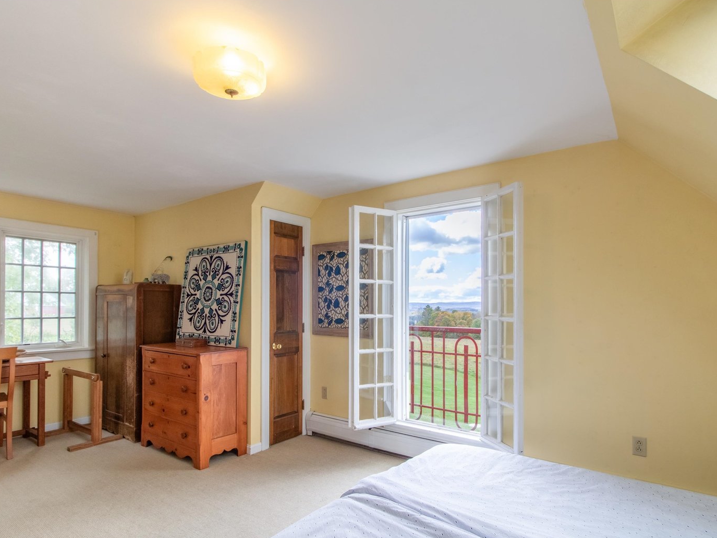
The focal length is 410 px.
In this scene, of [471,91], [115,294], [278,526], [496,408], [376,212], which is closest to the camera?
[471,91]

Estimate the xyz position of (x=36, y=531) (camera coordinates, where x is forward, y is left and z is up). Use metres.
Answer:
(2.42, 1.85, -1.51)

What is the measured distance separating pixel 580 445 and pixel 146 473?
10.5 ft

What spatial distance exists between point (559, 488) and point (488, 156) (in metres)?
2.20

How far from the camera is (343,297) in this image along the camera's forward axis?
4007 mm

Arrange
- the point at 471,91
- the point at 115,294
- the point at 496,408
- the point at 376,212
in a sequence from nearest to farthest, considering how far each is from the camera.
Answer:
1. the point at 471,91
2. the point at 496,408
3. the point at 376,212
4. the point at 115,294

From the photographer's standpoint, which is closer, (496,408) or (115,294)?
(496,408)

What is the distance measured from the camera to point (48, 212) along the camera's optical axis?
4.50 metres

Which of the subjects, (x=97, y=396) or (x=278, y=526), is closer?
(x=278, y=526)

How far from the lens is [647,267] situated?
98.1 inches

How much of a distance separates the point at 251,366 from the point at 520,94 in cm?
300

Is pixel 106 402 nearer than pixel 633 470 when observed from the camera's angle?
No

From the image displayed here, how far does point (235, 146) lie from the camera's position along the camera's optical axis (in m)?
2.91

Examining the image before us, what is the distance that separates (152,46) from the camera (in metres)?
1.73

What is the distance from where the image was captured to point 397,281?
3.75m

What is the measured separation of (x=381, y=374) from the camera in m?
3.73

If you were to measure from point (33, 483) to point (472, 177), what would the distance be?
4016 millimetres

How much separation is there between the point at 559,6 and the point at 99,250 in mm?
5120

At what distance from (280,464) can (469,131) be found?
2.93m

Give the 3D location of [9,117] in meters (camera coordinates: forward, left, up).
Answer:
(2.43, 1.99, 0.87)

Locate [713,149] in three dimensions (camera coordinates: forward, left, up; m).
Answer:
(1.77, -1.54, 0.52)

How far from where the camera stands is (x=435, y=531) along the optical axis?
1343mm

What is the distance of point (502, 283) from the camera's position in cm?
302
